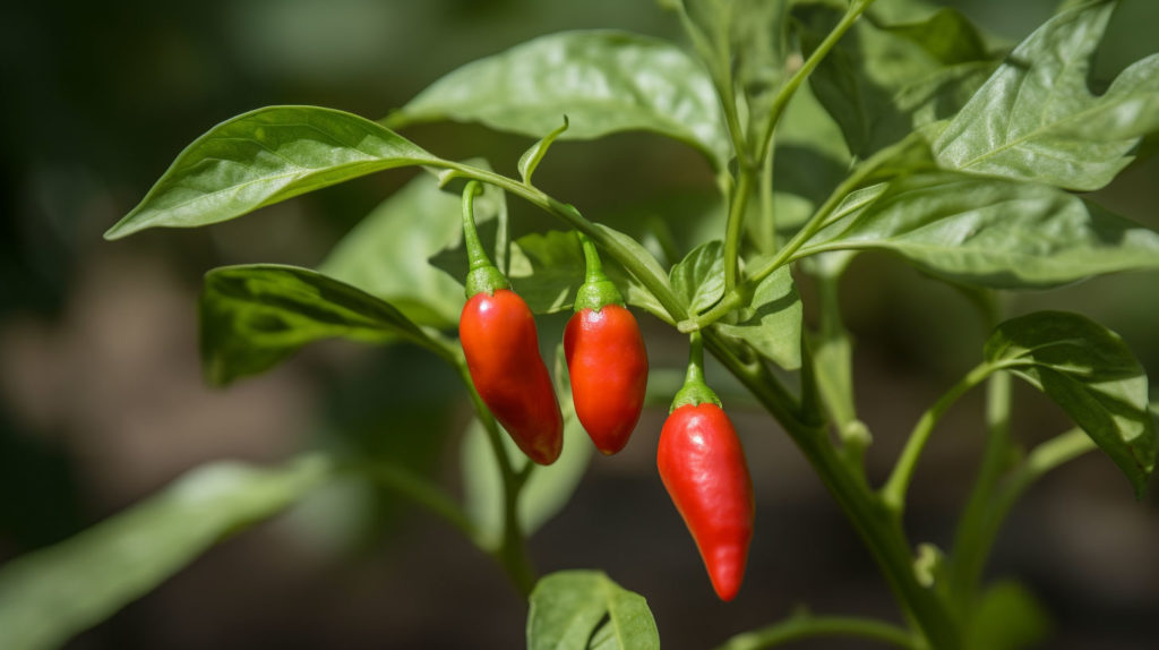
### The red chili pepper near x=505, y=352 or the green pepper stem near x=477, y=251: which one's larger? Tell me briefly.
The red chili pepper, by longest dimension.

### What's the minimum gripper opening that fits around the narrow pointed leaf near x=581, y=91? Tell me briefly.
1 inch, roughly.

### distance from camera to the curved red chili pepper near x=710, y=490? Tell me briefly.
Depth: 10 inches.

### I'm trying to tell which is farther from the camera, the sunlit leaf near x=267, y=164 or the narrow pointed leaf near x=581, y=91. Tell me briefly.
I think the narrow pointed leaf.

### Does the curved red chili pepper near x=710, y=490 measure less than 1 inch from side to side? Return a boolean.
True

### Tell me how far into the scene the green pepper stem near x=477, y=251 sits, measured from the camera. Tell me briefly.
10 inches.

